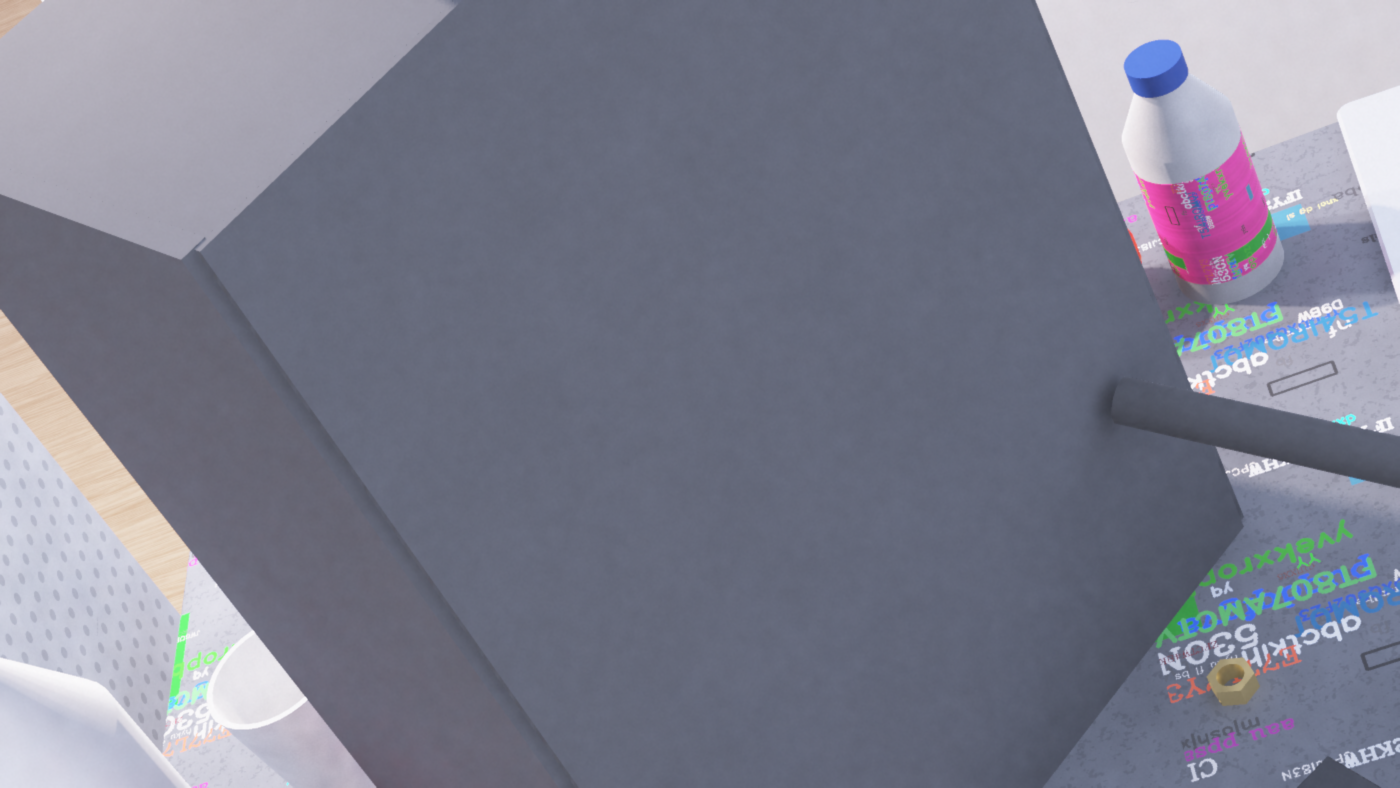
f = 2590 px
camera to the bottle near column 1197, row 179 distance pls
Options: 2019 mm | 3091 mm | 1318 mm | 4734 mm
1318 mm
checking depth order, the nut near column 1231, row 672 or point column 322, row 472 nearer the camera?
Options: the nut near column 1231, row 672 | point column 322, row 472
point column 322, row 472
Let me know the depth of point column 250, row 689.
Options: 3659 mm | 2238 mm | 1369 mm | 5982 mm
1369 mm
